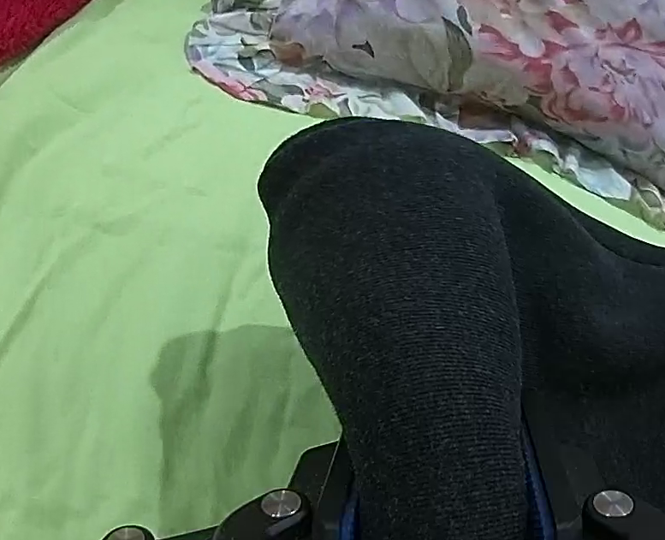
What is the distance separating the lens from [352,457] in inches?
3.73

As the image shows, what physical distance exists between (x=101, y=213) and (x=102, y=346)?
7.3cm

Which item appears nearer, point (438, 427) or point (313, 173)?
point (438, 427)

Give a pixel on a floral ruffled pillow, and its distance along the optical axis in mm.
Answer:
(492, 9), 320 mm

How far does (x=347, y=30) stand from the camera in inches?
13.31

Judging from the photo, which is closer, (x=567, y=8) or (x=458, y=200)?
(x=458, y=200)

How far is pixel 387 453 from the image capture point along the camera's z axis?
3.45 inches

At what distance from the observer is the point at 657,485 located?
11.7 cm

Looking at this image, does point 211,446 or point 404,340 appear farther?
point 211,446

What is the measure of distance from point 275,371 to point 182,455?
53mm

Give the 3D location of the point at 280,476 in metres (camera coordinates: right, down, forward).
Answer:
(-0.022, 0.076, 0.189)

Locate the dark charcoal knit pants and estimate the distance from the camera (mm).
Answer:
(629, 343), 130 mm

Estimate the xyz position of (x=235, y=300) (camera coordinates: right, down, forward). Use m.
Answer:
(-0.043, 0.013, 0.233)

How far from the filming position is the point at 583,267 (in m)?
0.140

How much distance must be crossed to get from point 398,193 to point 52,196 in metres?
0.201

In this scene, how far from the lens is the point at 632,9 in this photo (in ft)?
1.015

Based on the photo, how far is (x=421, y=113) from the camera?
1.122 ft

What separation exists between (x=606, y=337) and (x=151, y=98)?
0.287 meters

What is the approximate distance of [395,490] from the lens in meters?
0.084
